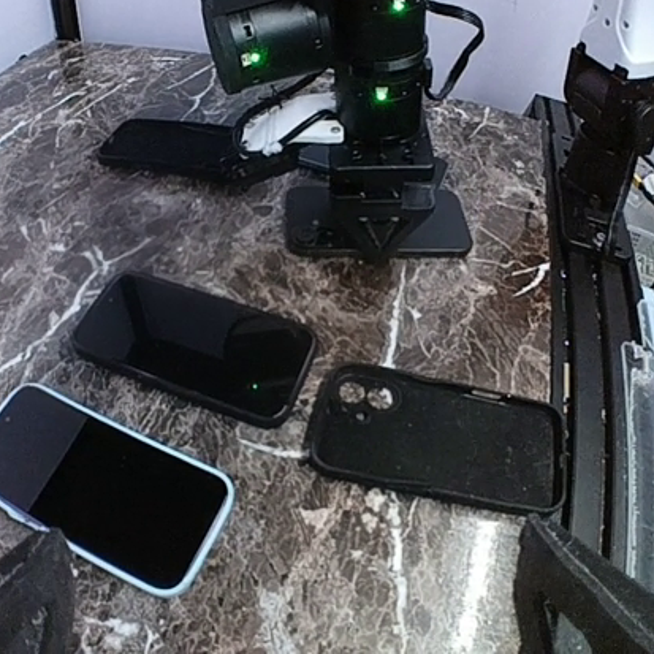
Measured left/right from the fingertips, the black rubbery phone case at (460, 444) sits 4 inches to the right.
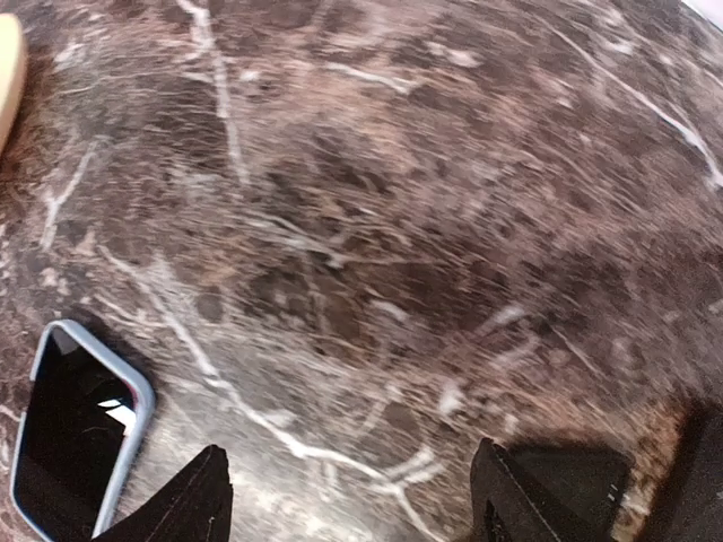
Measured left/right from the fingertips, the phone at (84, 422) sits 5 inches to the left.
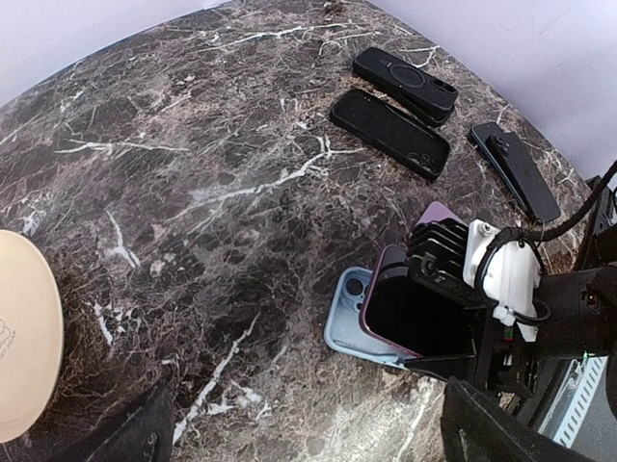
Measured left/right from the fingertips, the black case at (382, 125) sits 4 inches to the right.
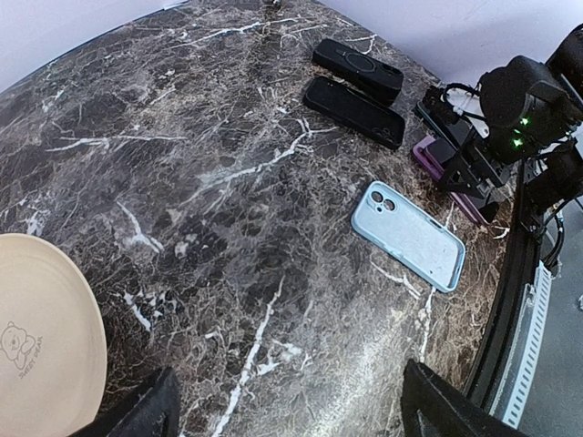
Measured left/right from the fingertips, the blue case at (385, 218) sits 4 inches to the right.
